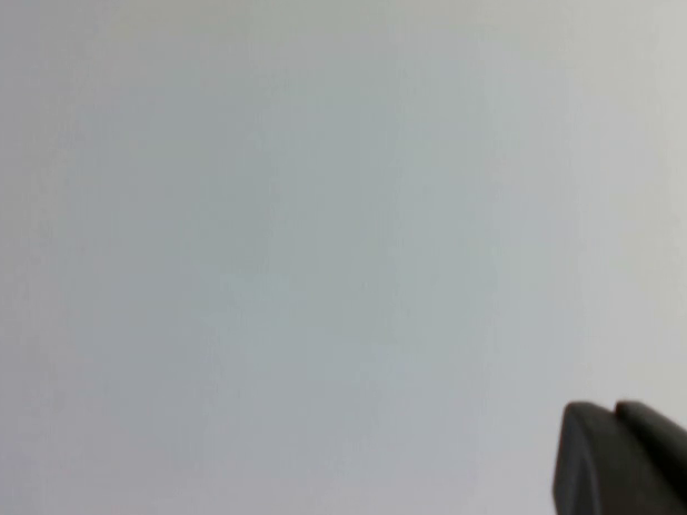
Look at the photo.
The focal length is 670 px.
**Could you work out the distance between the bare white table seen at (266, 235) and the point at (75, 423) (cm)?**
14.5

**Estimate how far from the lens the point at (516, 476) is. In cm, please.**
36.9

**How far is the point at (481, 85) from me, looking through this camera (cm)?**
35.3

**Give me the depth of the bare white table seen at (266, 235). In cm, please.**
35.8

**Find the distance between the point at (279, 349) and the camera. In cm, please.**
36.2

